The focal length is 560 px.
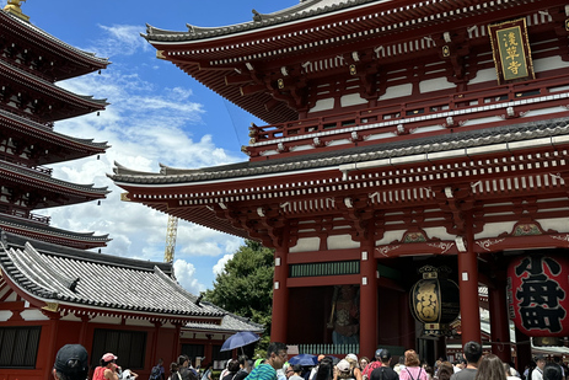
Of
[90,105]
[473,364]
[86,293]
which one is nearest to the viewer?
[473,364]

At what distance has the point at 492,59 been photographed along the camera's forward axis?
15346 millimetres

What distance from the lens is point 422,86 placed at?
16281mm

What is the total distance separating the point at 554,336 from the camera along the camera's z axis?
1344cm

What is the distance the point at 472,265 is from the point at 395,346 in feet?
15.5

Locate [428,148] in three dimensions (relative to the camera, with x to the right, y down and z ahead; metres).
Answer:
(3.45, -1.00, 13.12)

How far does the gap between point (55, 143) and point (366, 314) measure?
95.6 feet

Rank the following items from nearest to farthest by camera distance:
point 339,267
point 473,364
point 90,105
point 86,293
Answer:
1. point 473,364
2. point 339,267
3. point 86,293
4. point 90,105

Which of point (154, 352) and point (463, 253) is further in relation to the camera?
point (154, 352)

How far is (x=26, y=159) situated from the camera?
38.1 meters

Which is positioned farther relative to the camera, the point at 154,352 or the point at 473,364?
the point at 154,352

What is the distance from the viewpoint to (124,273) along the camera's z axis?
87.7 feet

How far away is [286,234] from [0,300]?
11692 mm

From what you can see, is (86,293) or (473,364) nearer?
(473,364)

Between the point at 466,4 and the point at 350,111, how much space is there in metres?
4.55

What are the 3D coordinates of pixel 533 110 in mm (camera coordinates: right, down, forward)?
(6370, -2043, 13721)

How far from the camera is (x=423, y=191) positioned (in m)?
14.7

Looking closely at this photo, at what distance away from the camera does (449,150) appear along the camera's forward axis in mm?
12772

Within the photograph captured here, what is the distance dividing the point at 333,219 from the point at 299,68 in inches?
191

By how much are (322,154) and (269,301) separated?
28.6 metres

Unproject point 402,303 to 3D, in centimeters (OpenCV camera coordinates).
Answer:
(404, 385, 1881)

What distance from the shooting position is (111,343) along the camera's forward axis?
22.1m

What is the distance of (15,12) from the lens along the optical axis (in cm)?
4062
